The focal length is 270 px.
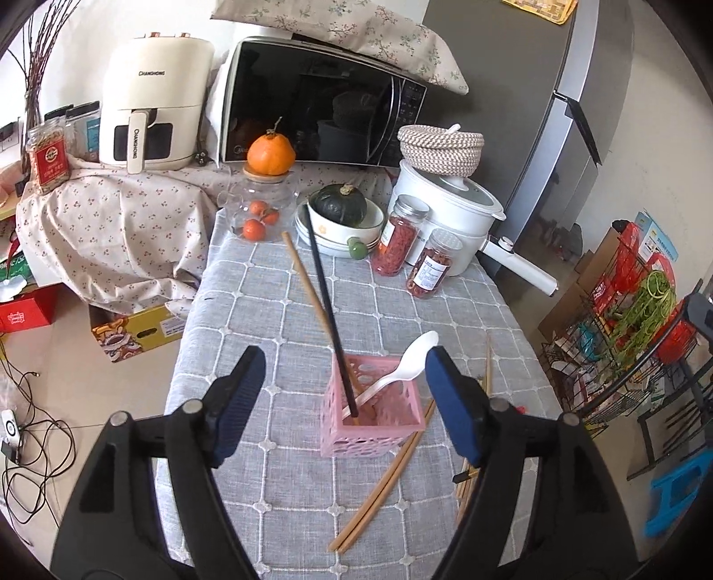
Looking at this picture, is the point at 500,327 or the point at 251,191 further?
the point at 500,327

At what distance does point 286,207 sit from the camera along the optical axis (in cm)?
52.6

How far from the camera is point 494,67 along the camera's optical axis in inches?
19.58

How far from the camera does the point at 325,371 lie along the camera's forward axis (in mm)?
330

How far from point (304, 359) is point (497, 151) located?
0.689m

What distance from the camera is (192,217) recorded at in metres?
0.480

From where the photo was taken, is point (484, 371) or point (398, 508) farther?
point (484, 371)

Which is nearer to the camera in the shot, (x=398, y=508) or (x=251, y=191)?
(x=398, y=508)

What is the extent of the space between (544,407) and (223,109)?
0.774 metres

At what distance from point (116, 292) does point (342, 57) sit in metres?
0.676

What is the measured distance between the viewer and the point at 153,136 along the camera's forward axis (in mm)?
376

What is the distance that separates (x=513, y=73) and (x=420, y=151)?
0.434 m

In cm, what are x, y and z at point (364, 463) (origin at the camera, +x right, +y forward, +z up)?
(2.2, 25.0, -19.8)

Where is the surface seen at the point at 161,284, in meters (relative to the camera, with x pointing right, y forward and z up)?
(-0.411, 0.516, -0.008)

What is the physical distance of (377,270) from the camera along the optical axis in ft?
1.681

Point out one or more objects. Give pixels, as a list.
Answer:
- black chopstick (329, 307)
- pink perforated plastic basket (372, 424)

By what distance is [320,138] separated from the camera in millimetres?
529

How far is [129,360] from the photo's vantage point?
520mm
